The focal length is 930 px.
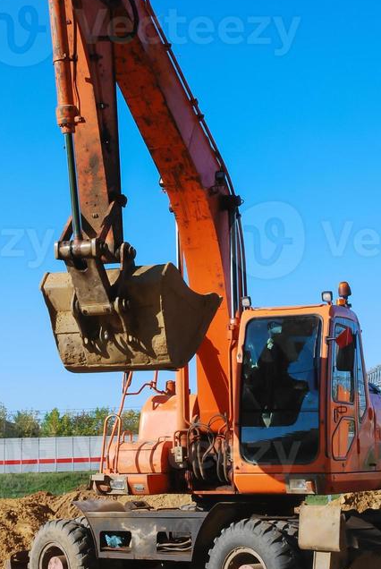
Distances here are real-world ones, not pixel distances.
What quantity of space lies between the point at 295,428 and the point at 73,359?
244cm

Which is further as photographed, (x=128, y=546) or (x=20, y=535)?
(x=20, y=535)

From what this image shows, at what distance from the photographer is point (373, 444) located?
10.3m

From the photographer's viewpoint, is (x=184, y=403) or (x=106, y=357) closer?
(x=106, y=357)

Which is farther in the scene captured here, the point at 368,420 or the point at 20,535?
the point at 20,535

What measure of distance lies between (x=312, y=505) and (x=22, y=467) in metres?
31.5

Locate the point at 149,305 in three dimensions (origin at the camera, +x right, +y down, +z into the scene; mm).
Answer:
(-365, 188, 8299)

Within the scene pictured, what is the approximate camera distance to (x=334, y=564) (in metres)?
8.71

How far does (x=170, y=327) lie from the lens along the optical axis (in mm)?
8307

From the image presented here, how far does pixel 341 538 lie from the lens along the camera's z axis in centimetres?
863

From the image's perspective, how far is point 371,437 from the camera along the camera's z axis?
10.3 meters

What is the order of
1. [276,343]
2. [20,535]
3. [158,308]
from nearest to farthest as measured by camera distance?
[158,308] < [276,343] < [20,535]

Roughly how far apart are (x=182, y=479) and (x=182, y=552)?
2.76 ft

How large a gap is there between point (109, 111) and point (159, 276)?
6.14 ft

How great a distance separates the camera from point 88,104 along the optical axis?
29.1 ft

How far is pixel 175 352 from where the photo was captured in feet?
27.5

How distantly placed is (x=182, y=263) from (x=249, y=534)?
3.38 m

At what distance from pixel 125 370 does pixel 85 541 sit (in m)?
3.13

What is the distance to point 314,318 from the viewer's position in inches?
384

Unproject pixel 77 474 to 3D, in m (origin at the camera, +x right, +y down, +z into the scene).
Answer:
(-4.34, 7.28, 35.76)

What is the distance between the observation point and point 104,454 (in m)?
11.0

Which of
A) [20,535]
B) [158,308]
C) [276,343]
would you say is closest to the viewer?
[158,308]

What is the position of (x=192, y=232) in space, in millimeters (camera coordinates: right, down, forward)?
(26, -622, 10985)
